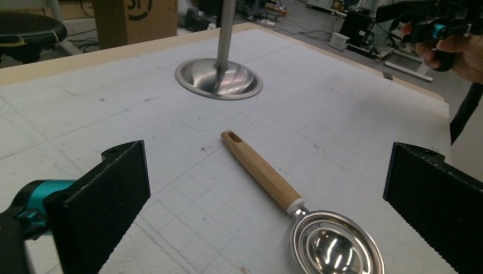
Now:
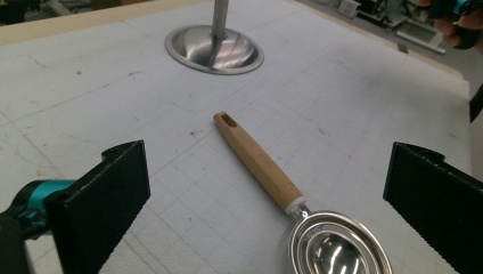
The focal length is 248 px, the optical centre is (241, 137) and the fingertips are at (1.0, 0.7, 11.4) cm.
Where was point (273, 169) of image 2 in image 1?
[275, 176]
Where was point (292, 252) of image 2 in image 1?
[294, 245]
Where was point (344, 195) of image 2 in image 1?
[339, 200]
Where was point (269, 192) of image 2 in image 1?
[272, 195]
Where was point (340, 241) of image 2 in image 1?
[335, 235]
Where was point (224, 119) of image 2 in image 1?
[231, 136]
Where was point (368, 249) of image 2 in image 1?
[360, 243]
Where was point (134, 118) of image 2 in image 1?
[152, 136]
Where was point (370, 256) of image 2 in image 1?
[362, 248]
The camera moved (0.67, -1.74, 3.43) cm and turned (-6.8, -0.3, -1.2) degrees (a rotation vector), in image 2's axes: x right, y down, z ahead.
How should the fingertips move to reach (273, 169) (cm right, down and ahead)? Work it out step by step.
Match in image 1: (275, 176)
Lens distortion: small
Corrected for the turn = (275, 176) rotated by (6.8, 0.3, 1.2) degrees = (275, 147)
Parallax in y = 147 - 169 = -22 px
Pixels from centre = 147 - 137 = 10 px
Depth = (focal length · move down - pixels from centre · move ahead) / parallax = (248 · (-1.74) - 10 · 3.43) / (-22) = (-431.52 - 34.3) / (-22) = -465.82 / (-22) = 21.2 cm
Right of the camera = (x - centre x) · depth / focal length = (273 - 241) · 21.2 / 248 = 2.7 cm
Down from the camera = (y - centre y) · depth / focal length = (169 - 137) · 21.2 / 248 = 2.7 cm
Offset = (right, down, depth) - fingertips = (2.7, 2.7, 21.2) - (1.0, 0.7, 11.4) = (1.7, 2.0, 9.8) cm
Is that point where the fingertips would close? no
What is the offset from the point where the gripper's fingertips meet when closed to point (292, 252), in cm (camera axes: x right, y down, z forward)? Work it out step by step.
Match in image 1: (294, 245)
Lens distortion: small
Corrected for the turn = (294, 245) rotated by (6.8, 0.3, 1.2) degrees = (291, 213)
Parallax in y = 213 - 252 = -39 px
Pixels from centre = 213 - 137 = 76 px
Depth = (focal length · move down - pixels from centre · move ahead) / parallax = (248 · (-1.74) - 76 · 3.43) / (-39) = (-431.52 - 260.68) / (-39) = -692.2 / (-39) = 17.7 cm
Right of the camera ≈ 3.6 cm
Down from the camera ≈ 8.4 cm
Offset = (right, down, depth) - fingertips = (3.6, 8.4, 17.7) - (1.0, 0.7, 11.4) = (2.6, 7.7, 6.3) cm
Is that point where the fingertips would close? no
